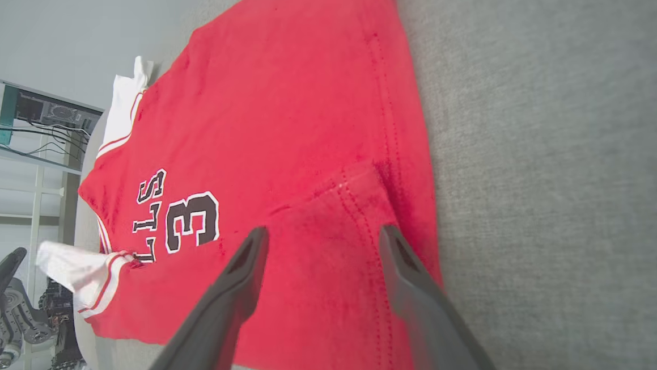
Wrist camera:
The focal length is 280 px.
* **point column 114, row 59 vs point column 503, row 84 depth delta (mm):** 607
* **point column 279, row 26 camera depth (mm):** 169
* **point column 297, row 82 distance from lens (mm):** 153
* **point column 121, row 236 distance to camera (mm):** 284
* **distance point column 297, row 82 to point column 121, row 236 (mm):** 265
